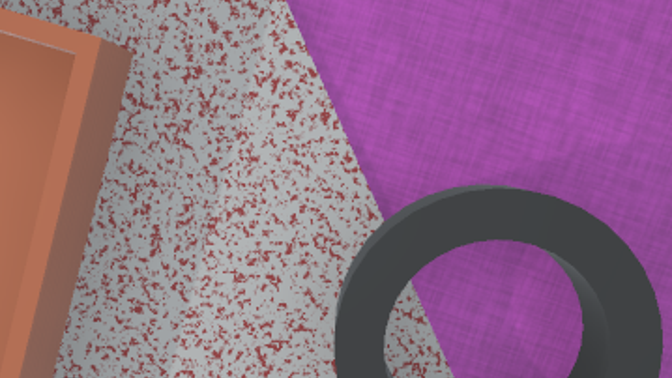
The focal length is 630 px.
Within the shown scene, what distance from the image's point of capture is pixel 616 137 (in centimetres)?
23.7

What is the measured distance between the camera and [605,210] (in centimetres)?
23.9

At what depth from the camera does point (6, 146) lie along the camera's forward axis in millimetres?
233

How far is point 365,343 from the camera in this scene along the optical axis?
215 mm

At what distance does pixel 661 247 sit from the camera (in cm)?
23.9

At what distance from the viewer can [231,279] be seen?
239 mm

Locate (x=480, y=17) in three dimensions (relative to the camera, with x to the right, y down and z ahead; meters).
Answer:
(0.052, -0.061, 0.235)

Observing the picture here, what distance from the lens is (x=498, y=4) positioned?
23.4cm

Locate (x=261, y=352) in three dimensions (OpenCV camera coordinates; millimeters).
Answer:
(-29, 64, 240)

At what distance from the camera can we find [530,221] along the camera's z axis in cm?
21.3

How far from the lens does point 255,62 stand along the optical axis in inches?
9.21

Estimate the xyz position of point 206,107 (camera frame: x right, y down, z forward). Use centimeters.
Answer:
(-4.9, -3.0, 23.5)
